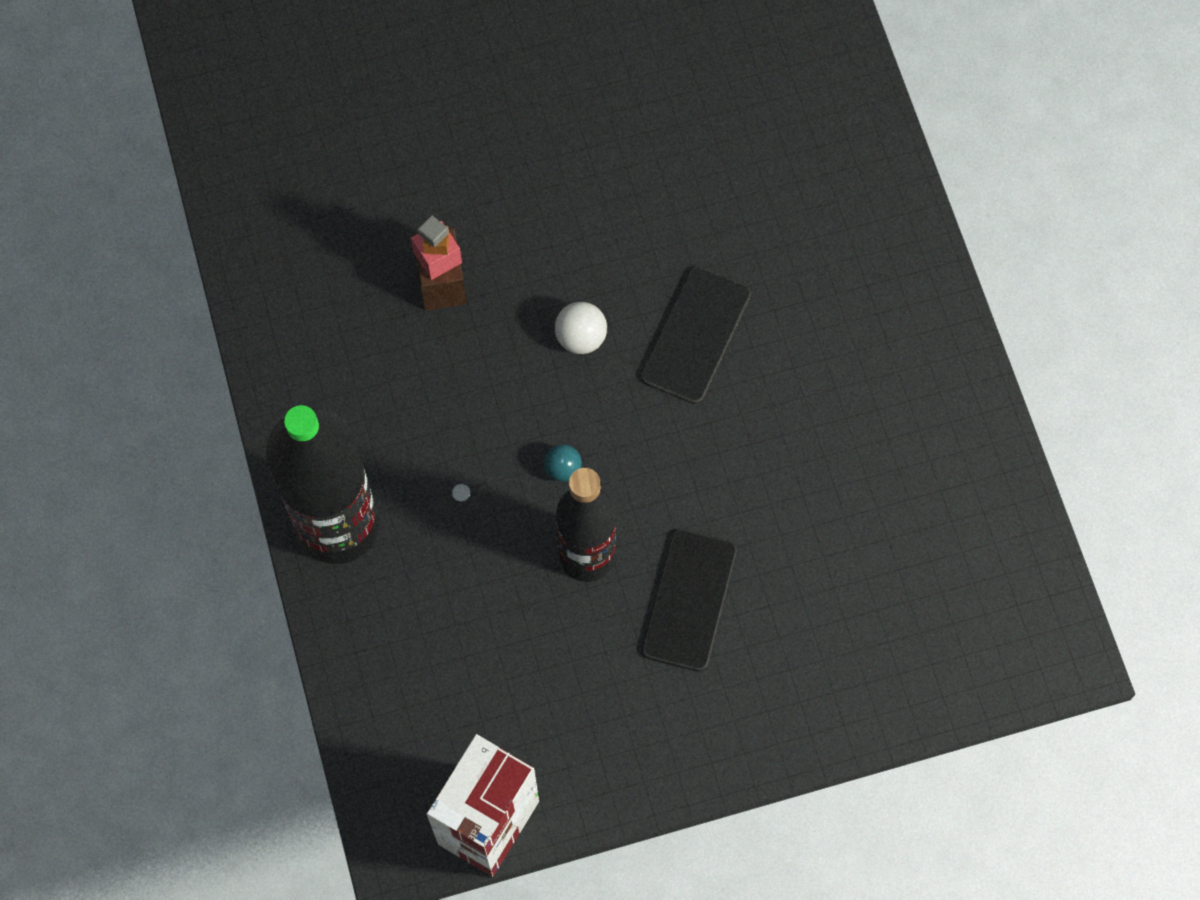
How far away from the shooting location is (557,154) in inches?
103.15

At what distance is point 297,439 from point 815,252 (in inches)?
27.15

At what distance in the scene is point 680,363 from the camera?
8.271ft

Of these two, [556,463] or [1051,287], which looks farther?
[1051,287]

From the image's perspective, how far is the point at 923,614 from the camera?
242.9 centimetres

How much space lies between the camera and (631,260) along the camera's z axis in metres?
2.573

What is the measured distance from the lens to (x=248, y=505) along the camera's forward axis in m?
3.116

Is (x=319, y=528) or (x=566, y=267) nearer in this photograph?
(x=319, y=528)

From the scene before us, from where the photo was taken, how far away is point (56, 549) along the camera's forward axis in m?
3.096

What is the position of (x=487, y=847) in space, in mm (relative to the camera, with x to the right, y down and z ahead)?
(-107, 379, 2200)

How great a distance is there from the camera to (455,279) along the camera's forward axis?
8.180 ft

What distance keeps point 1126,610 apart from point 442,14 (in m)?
1.196

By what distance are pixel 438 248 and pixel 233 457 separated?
2.621ft

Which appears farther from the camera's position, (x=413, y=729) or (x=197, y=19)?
(x=197, y=19)

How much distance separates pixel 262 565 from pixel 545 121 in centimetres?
79.7

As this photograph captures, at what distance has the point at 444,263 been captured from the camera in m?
2.475

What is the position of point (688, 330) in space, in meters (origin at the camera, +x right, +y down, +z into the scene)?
(0.097, -0.131, 2.535)
